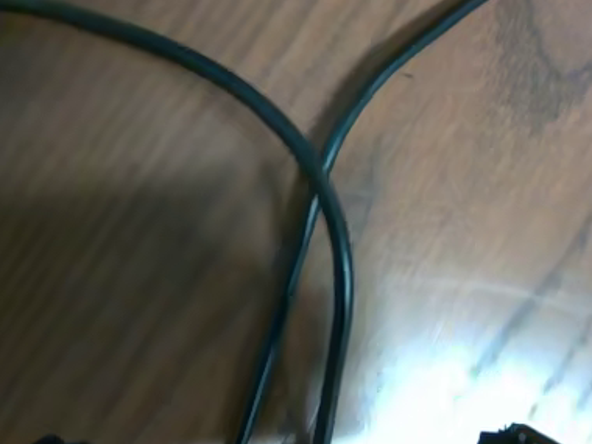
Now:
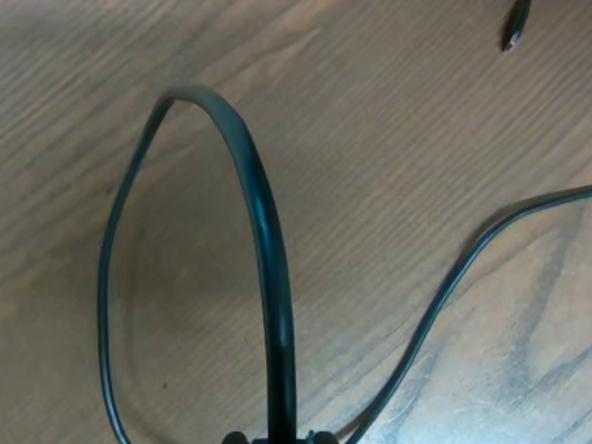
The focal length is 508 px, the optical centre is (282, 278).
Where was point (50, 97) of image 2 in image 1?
out of view
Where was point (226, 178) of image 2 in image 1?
out of view
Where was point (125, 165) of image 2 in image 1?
out of view
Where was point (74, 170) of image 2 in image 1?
out of view
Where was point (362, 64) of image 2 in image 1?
out of view
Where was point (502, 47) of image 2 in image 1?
out of view
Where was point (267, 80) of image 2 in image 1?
out of view
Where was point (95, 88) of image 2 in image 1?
out of view
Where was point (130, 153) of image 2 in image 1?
out of view
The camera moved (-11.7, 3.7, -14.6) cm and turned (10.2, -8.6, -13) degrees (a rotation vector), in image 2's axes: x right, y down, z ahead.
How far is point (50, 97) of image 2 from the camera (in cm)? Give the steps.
Match in image 1: out of view, so can't triangulate
Depth by eye ≈ 31.0 cm
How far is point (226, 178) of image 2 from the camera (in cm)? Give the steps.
Match in image 1: out of view, so can't triangulate
Depth by eye ≈ 29.6 cm
